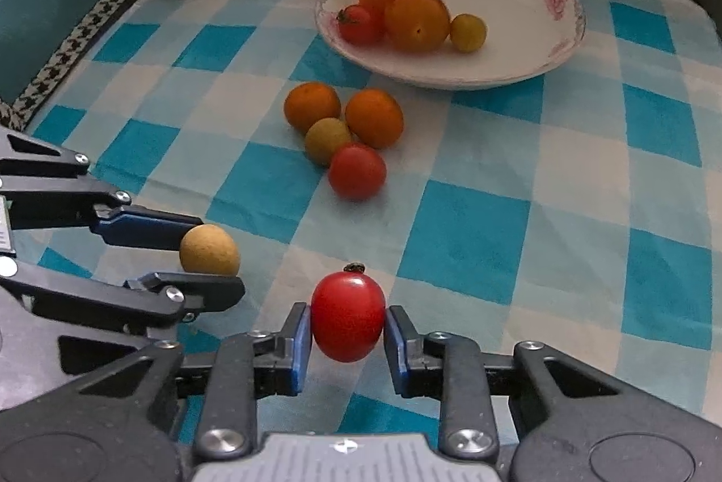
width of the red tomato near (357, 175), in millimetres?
28
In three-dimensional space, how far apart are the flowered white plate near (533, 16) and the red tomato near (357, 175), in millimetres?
189
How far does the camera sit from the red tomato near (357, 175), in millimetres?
207
